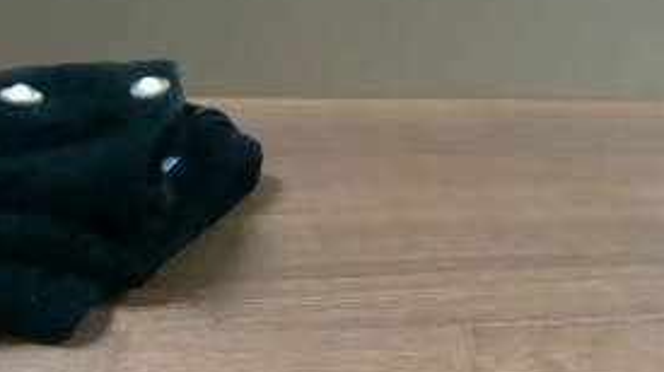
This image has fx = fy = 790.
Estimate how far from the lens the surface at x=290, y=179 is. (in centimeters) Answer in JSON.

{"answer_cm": 50.6}

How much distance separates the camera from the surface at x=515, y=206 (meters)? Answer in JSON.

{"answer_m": 0.480}

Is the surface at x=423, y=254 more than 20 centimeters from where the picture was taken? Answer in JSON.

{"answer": true}

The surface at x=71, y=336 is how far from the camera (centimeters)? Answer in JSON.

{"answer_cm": 36.9}

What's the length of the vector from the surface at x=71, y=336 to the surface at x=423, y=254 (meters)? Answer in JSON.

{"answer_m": 0.187}

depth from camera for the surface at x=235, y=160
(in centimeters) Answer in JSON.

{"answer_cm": 46.6}

